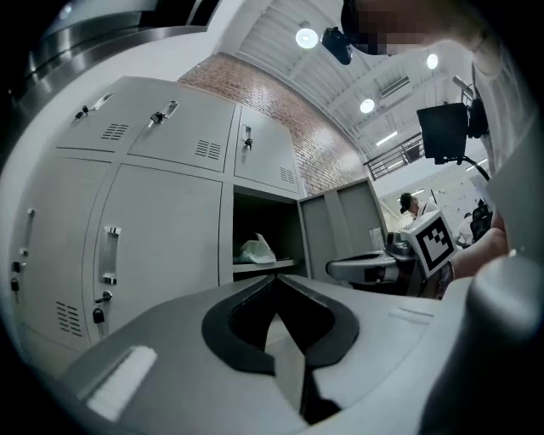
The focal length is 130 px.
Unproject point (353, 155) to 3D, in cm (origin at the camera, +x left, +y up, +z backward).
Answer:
(-249.5, 189.9, -337.0)

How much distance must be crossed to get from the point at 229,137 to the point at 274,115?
1533mm

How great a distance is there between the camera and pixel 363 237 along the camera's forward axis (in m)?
0.32

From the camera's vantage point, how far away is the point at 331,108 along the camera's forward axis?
10.682 ft

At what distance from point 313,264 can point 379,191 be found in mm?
4479

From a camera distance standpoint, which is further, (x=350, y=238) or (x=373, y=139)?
(x=373, y=139)

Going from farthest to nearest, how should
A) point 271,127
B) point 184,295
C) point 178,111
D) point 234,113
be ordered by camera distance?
1. point 271,127
2. point 234,113
3. point 178,111
4. point 184,295

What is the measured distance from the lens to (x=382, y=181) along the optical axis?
3.29 meters

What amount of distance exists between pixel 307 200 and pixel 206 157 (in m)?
0.35

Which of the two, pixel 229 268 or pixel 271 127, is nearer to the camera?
pixel 229 268

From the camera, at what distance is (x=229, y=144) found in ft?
1.21

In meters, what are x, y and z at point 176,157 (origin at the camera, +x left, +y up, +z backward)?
(0.242, 0.148, -0.262)

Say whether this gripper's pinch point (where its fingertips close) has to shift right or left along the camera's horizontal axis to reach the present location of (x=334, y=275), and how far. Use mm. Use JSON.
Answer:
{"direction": "right", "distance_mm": 88}

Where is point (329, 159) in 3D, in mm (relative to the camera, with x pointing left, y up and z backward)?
(-962, 966, -1964)

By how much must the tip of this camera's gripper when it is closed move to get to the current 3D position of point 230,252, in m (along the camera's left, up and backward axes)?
(0.102, -0.030, -0.167)

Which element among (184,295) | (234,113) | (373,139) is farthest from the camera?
(373,139)

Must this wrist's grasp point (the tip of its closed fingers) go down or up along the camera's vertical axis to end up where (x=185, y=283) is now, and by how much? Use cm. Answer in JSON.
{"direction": "down", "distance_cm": 7.6}

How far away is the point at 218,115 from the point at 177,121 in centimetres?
15.9

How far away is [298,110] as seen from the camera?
2043 millimetres

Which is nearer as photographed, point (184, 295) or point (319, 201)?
point (184, 295)

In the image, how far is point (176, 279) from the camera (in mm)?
195

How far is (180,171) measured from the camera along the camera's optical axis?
26.1 cm

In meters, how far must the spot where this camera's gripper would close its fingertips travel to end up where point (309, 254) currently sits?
0.33

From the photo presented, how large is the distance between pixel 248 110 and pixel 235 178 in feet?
1.37

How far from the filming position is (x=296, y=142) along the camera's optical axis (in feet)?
4.88

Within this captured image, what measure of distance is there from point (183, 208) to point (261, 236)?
23.7 cm

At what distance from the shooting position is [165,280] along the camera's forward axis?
0.18 metres
